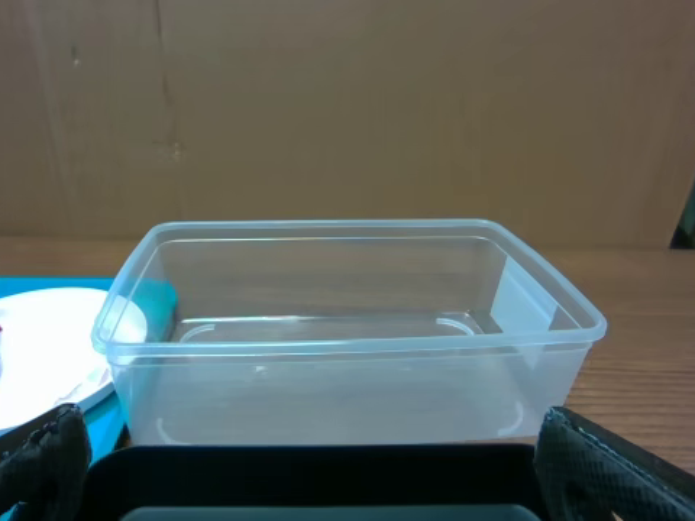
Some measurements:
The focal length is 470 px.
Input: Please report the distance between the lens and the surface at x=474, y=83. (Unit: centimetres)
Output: around 55.5 cm
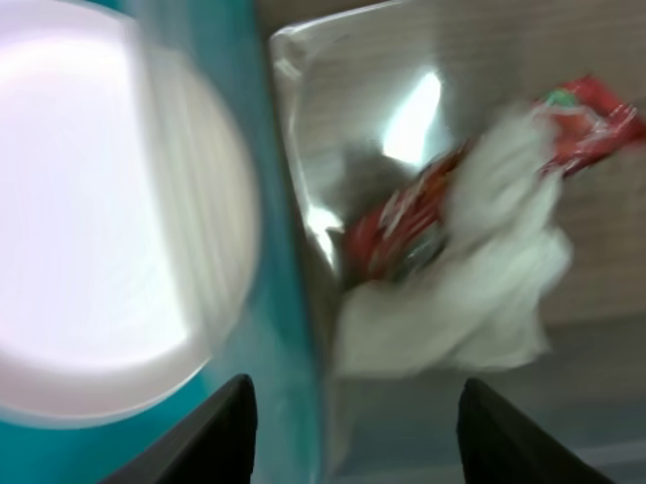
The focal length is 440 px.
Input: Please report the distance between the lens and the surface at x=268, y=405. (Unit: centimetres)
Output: around 22.6 cm
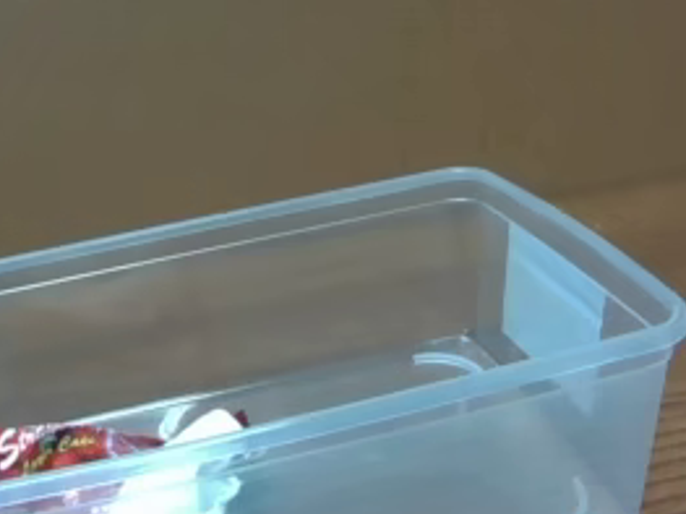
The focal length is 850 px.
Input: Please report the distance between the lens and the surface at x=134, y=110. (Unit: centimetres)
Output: around 57.1 cm
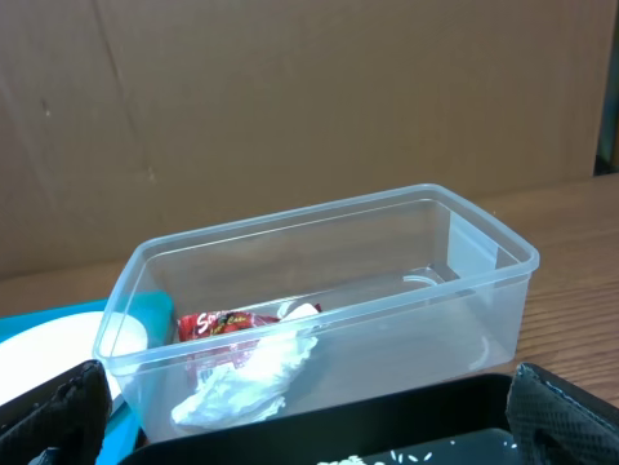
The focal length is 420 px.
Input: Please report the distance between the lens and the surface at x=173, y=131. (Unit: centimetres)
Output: around 55.8 cm
